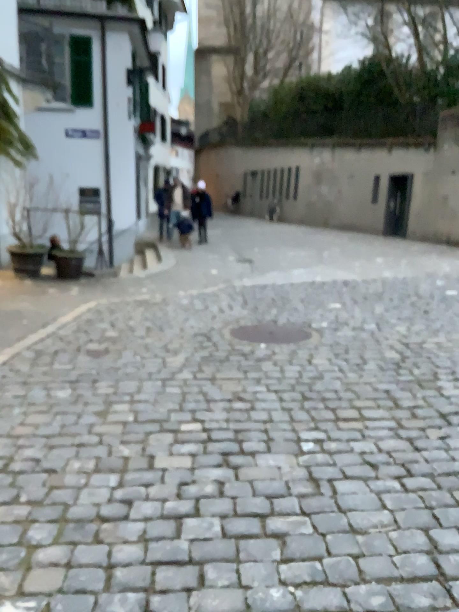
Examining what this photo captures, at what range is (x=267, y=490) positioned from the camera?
224 cm

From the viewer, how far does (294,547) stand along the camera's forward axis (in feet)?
6.16

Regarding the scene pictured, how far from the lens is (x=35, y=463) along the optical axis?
2436mm

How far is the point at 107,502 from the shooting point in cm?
214

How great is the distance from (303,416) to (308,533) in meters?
1.07

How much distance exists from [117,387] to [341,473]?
164cm

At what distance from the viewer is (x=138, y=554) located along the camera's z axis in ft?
6.02

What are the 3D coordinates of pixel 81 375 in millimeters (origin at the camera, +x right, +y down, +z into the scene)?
(-1038, 536, 3629)

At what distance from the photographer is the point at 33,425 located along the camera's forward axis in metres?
2.83

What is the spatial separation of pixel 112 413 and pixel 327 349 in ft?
6.60

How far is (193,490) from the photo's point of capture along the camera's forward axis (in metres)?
2.23

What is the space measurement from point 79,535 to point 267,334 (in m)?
3.00

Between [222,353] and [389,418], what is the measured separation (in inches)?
61.2

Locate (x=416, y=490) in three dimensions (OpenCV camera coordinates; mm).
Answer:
(812, 826, 2230)

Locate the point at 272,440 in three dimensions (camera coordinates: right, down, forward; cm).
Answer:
(23, 74, 271)

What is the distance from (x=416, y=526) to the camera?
2.00 metres

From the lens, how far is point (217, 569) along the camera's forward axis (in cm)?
178

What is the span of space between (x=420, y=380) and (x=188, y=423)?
1672 mm
